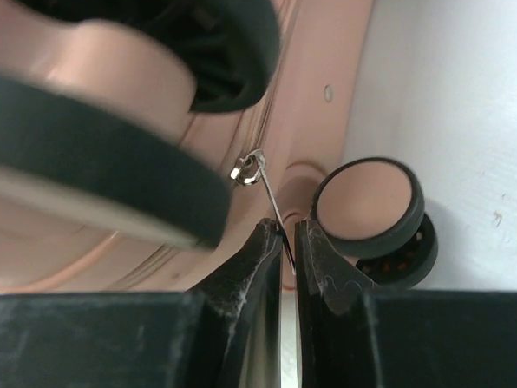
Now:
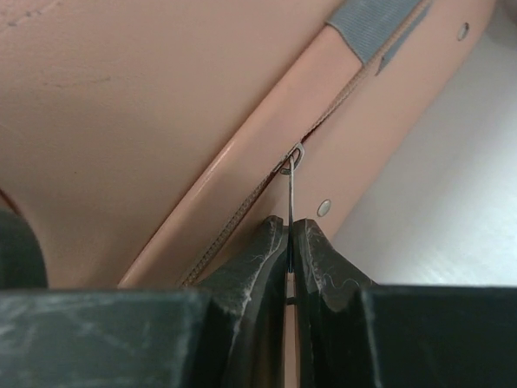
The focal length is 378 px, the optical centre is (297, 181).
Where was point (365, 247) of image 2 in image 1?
hidden
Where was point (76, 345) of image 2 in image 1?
on the gripper
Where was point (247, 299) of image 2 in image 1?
on the gripper
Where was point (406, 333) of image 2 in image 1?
on the gripper
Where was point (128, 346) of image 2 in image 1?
on the gripper
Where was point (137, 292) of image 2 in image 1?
on the gripper
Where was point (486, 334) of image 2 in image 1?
on the gripper
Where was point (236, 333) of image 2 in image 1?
on the gripper
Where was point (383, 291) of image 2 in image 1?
on the gripper
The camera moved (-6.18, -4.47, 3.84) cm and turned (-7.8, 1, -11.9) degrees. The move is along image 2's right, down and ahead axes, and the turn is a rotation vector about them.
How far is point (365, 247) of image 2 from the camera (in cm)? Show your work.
Match in image 1: hidden, so can't triangulate
Estimated depth ≈ 22.4 cm
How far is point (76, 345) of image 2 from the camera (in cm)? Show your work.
Match in image 1: it moves with the camera, so can't triangulate
Estimated depth ≈ 3.0 cm
